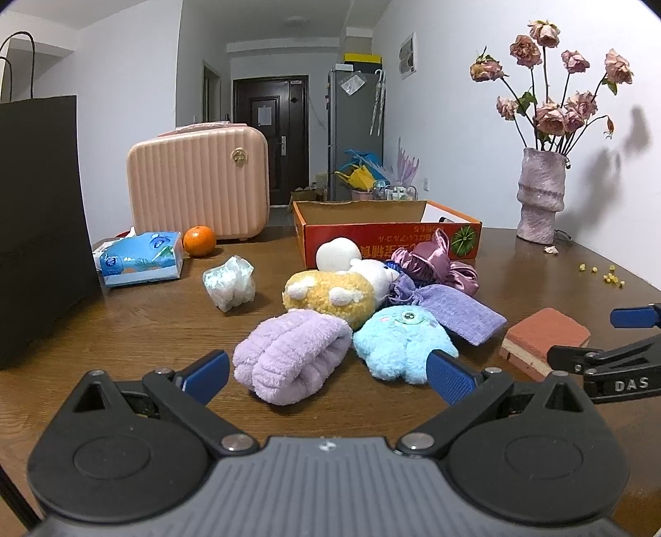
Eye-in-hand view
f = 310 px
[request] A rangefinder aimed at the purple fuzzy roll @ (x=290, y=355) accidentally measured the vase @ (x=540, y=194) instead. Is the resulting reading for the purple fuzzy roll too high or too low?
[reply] Too high.
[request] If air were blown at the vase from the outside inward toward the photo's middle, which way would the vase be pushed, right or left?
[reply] Left.
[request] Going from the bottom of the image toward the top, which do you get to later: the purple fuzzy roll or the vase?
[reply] The vase.
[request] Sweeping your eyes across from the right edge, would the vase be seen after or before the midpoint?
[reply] Before.
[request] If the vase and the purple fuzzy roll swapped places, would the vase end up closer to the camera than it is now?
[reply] Yes.
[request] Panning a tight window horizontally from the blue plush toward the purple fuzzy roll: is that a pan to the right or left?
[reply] Left.
